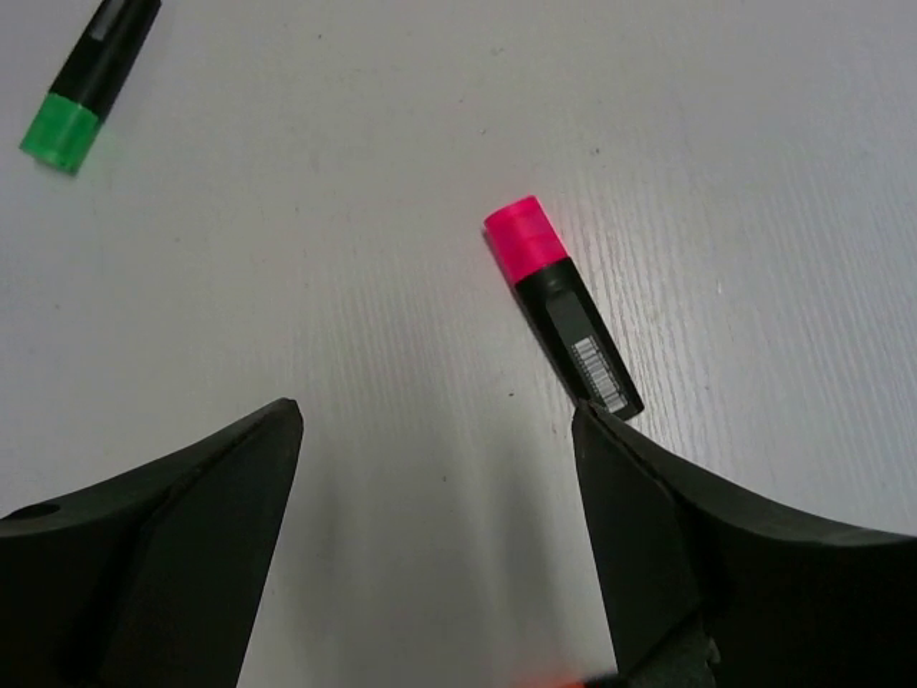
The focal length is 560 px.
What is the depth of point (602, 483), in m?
0.122
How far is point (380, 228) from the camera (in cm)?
26.5
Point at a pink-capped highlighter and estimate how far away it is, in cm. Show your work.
Position in the image: (539, 271)
Opposite edges: (535, 329), (592, 299)
Size in the image = √((592 − 535)² + (329 − 299)²) = 64 px
Actual size ≈ 2.7 cm
Distance = focal length × actual size / size in the image = 560 × 2.7 / 64 = 23.6 cm
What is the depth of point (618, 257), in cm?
25.2
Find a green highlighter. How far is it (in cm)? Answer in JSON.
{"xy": [78, 103], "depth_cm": 27.5}
